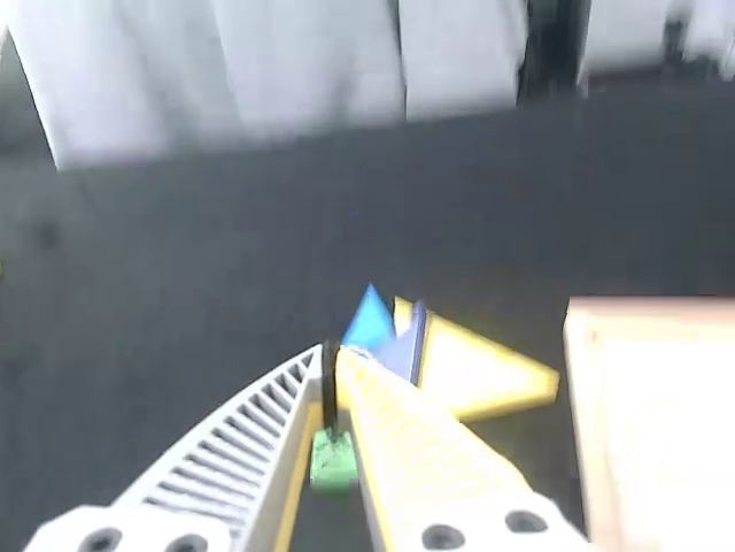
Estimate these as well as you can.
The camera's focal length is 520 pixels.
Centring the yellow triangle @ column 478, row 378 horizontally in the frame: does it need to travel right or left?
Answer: left
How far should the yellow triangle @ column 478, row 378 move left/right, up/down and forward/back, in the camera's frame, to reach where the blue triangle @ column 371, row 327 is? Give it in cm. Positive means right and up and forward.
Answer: (-5.3, +2.3, +3.2)
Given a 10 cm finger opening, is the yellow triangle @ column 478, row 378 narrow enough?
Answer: yes
